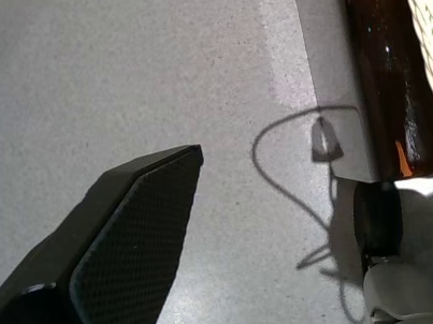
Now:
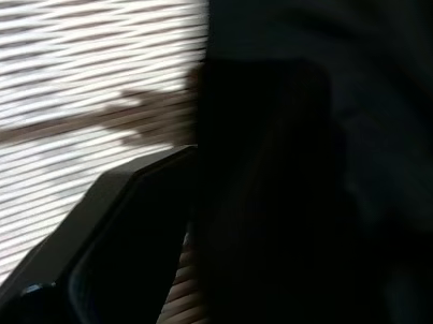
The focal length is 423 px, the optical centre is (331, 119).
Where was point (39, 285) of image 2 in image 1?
on the gripper
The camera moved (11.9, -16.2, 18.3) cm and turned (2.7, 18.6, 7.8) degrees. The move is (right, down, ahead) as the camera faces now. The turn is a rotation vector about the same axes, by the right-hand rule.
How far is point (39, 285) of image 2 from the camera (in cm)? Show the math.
Match in image 1: it moves with the camera, so can't triangulate
Estimated depth ≈ 5.9 cm
